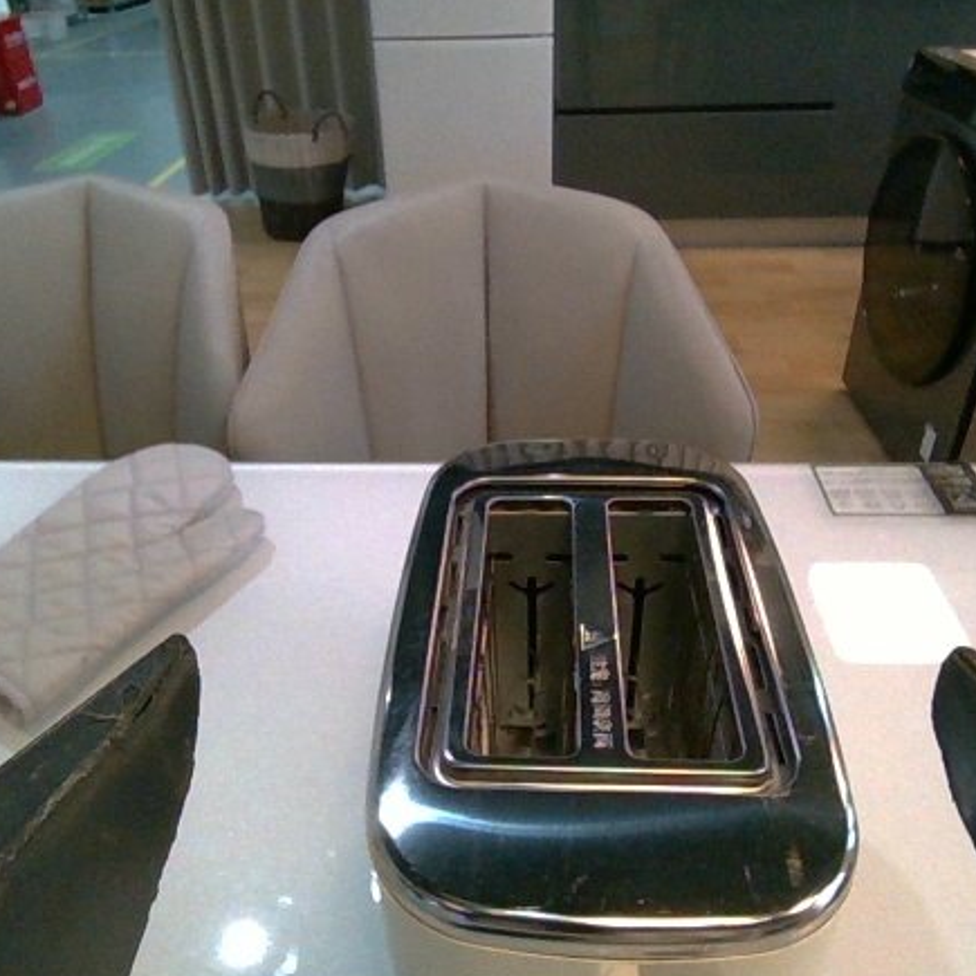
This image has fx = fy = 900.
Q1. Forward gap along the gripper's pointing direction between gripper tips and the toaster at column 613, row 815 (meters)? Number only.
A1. 0.102

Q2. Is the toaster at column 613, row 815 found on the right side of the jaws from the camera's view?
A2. yes

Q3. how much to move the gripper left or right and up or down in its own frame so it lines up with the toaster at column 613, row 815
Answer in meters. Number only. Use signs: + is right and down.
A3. [0.028, 0.150]

